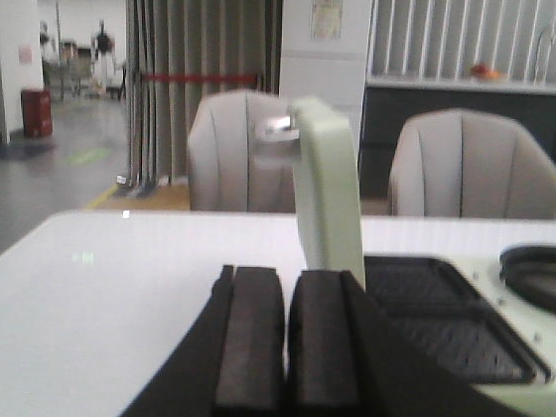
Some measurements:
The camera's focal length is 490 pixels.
Next, the distance between pixel x=152, y=285 and pixel x=320, y=253. I need it in cm. Format: JSON -> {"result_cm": 35.5}
Next, the distance between pixel x=44, y=385 and pixel x=489, y=386. I need it in cm. Format: JSON -> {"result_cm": 36.7}
Next, the distance between pixel x=333, y=345 and pixel x=292, y=400. I need it in cm. Format: JSON -> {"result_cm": 1.4}
Find which of pixel x=489, y=386 and pixel x=292, y=400 lies farther from the camera. Format: JSON -> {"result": "pixel x=489, y=386"}
what is distance of pixel x=152, y=285 to the camera
I need it in cm. Format: JSON -> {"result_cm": 63.1}
